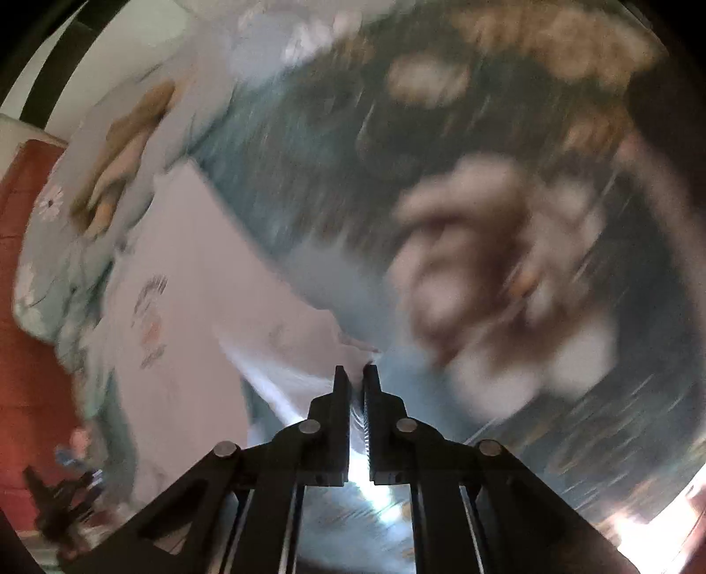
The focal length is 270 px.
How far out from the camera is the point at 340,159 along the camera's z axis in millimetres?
198

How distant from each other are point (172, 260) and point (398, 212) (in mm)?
234

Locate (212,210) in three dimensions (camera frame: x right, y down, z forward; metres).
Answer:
(-0.145, -0.094, 0.243)

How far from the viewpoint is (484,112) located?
15.6cm

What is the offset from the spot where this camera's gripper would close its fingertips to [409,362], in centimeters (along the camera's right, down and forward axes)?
(3.4, 0.1, 3.1)

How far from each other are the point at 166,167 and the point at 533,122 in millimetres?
441

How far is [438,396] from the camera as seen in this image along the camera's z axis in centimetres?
14.9

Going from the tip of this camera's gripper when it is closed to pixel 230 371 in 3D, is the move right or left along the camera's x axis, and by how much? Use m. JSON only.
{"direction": "left", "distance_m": 0.098}

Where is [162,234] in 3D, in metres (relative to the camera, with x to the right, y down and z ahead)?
(-0.230, -0.080, 0.262)

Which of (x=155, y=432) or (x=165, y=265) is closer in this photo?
(x=155, y=432)

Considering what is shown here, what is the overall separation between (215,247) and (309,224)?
3.92 inches

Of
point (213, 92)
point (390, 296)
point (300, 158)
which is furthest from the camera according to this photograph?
point (213, 92)

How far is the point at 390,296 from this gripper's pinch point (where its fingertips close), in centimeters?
6.1

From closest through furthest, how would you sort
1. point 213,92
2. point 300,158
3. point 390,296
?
point 390,296
point 300,158
point 213,92

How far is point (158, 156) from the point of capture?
0.935 ft

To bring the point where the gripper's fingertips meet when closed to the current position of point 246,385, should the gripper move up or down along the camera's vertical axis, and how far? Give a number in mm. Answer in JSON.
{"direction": "down", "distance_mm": 29}

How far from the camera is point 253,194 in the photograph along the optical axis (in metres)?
0.229

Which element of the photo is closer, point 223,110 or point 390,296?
point 390,296

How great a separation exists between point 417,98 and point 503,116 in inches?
2.95

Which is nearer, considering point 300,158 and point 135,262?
point 300,158

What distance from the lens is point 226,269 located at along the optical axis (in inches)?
8.59

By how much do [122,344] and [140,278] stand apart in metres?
0.083

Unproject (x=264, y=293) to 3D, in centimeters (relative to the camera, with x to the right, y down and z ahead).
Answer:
(-6.7, -0.6, 19.9)

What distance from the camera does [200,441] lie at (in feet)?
0.612

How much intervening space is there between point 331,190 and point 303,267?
6.4 centimetres

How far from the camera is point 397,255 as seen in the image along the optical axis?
0.562 feet

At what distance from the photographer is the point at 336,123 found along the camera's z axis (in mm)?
207
